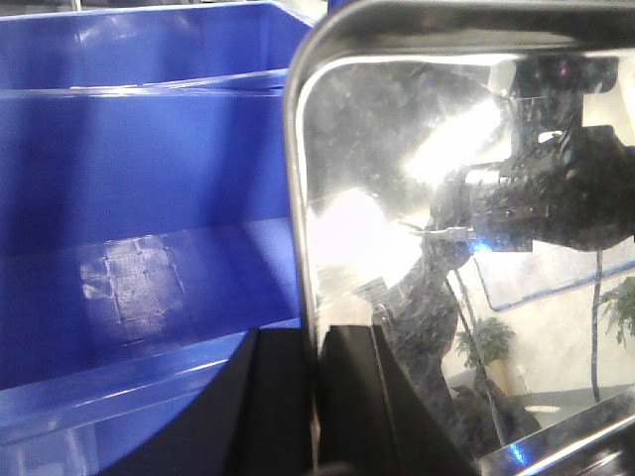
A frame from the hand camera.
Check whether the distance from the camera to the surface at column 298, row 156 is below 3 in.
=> no
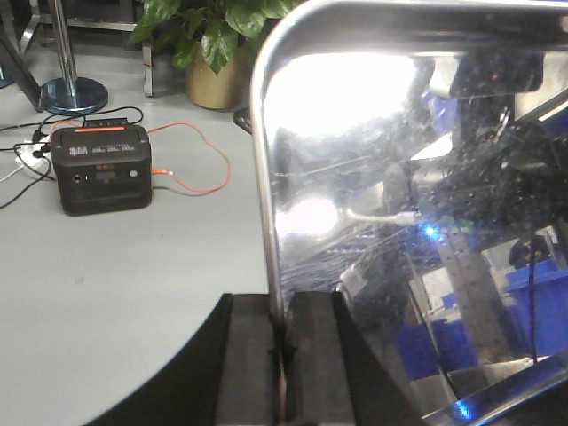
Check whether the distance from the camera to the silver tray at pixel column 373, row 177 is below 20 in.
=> yes
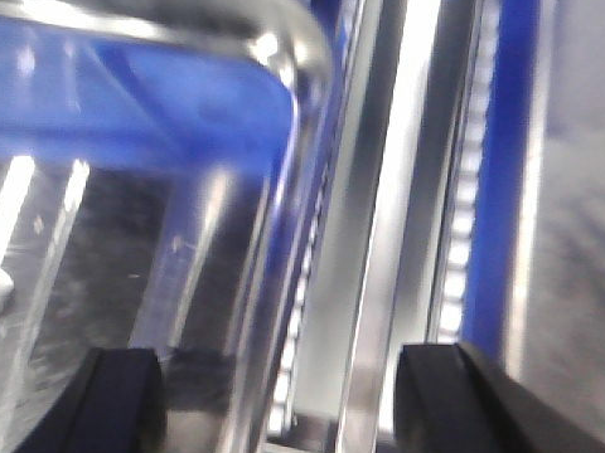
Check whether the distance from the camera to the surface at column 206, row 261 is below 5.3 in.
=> no
